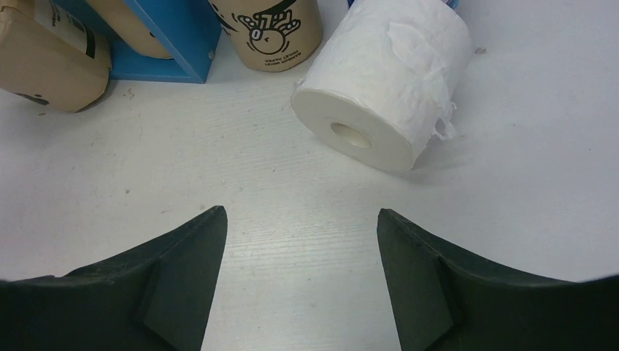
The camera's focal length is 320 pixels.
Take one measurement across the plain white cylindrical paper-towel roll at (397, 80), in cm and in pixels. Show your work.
True span ~ 10.4 cm
Edge pixels: (332, 36), (450, 117)
Span in pixels = sqrt((450 - 332)**2 + (117 - 36)**2) = 143 px
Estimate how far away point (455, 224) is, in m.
0.27
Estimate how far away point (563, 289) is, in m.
0.04
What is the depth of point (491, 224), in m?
0.27
